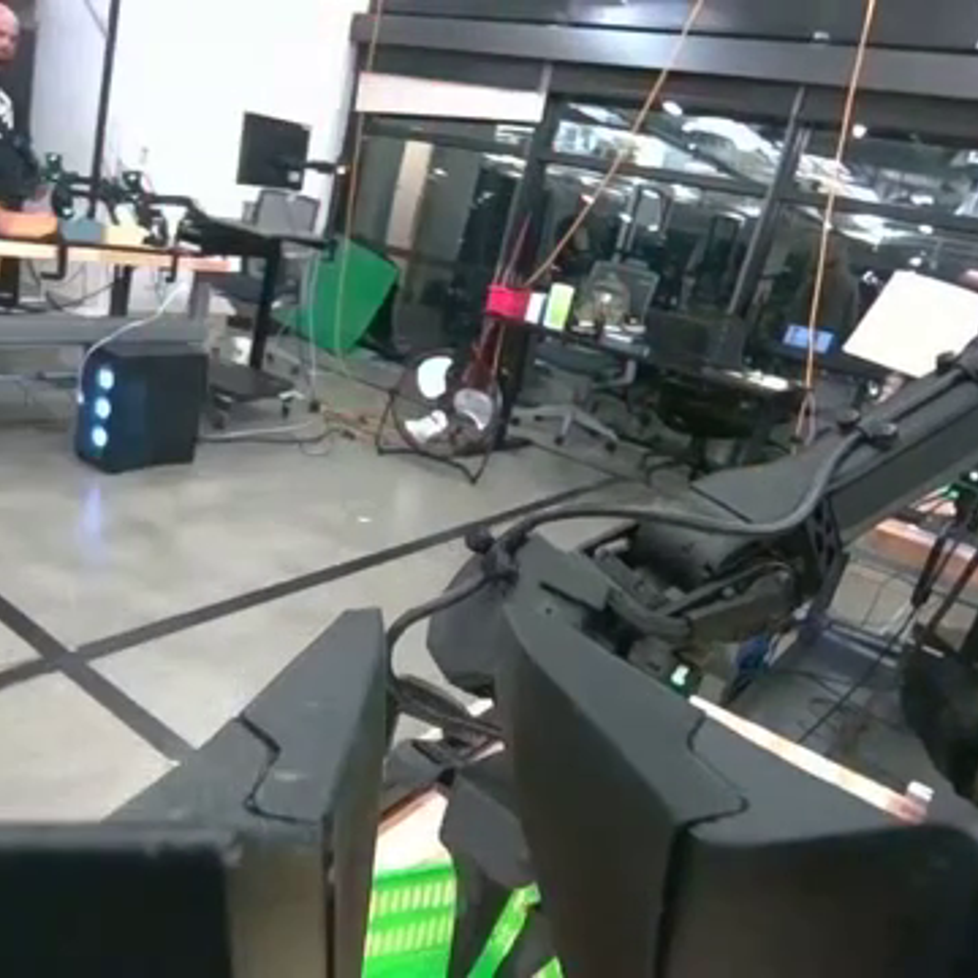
On the wrist camera, does the arm need to shift up or down to be pointed dead at the green basket at [411, 906]?
down
